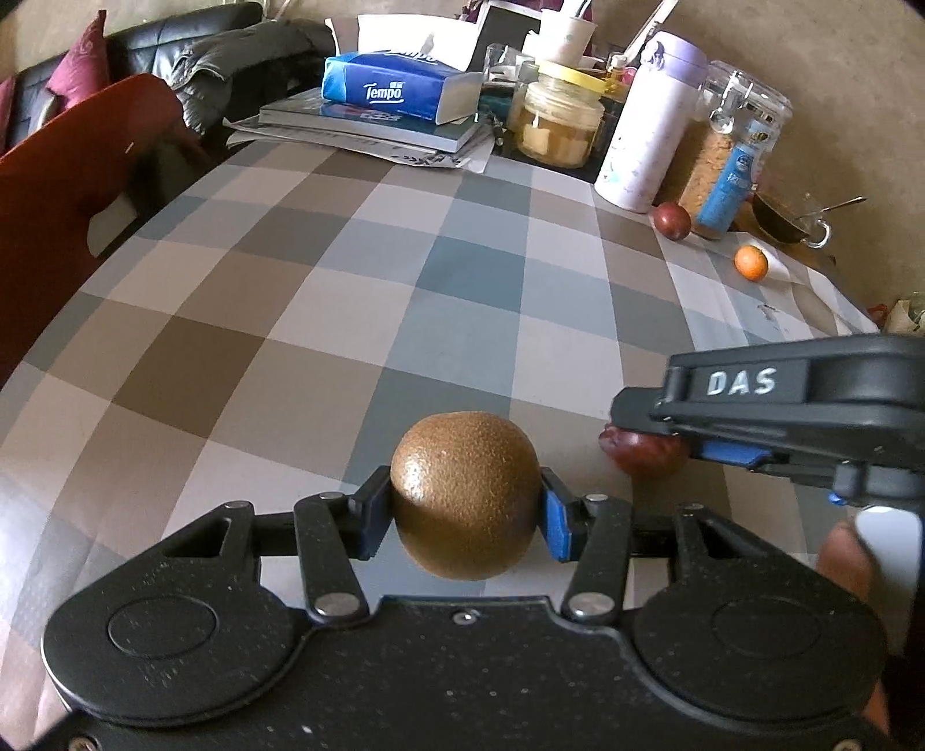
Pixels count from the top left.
To grasp the brown kiwi, what opening width is needed? Answer in inches. Approximately 1.7 inches.
Identify whichever of the small orange and the brown kiwi lies farther from the camera. The small orange.
